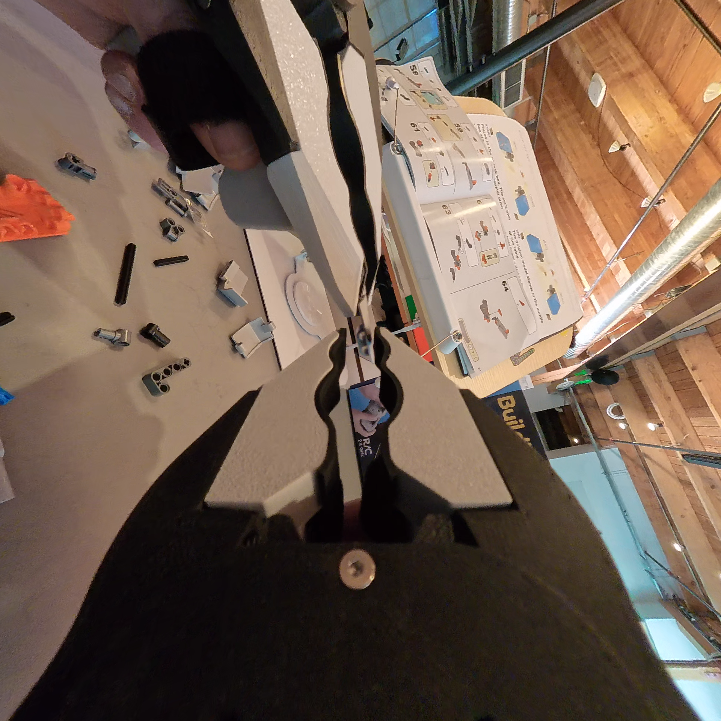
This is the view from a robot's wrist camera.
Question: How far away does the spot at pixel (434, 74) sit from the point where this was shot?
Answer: about 35.6 cm

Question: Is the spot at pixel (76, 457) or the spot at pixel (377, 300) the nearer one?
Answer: the spot at pixel (76, 457)

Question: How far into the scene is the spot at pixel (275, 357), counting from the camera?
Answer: about 31.5 cm

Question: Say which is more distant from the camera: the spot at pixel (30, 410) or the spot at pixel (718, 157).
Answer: the spot at pixel (718, 157)

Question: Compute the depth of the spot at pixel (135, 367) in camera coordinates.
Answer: about 18.3 cm

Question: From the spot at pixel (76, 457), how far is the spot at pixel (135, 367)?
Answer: about 5.7 cm

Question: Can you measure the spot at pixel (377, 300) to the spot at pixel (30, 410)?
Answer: about 193.6 cm

